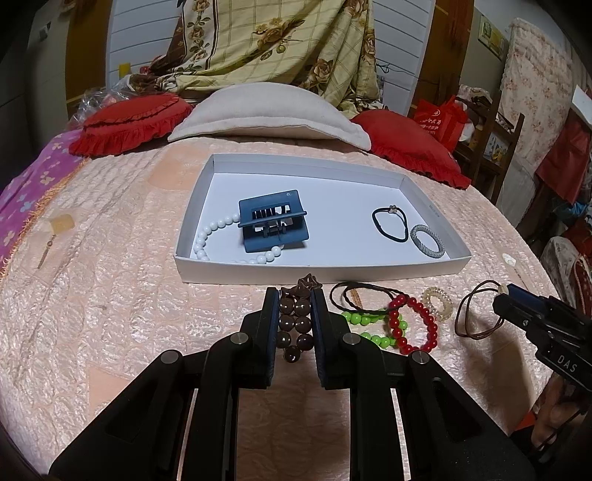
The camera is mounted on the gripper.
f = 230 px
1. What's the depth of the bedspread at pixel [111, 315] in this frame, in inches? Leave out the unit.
5.6
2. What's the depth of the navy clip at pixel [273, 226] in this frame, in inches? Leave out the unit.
8.6
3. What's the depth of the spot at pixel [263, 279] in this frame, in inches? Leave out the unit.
7.5
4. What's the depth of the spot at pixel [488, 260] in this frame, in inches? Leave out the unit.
11.2
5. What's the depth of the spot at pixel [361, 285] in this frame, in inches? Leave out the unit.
8.3
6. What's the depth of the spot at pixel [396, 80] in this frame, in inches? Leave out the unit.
38.1
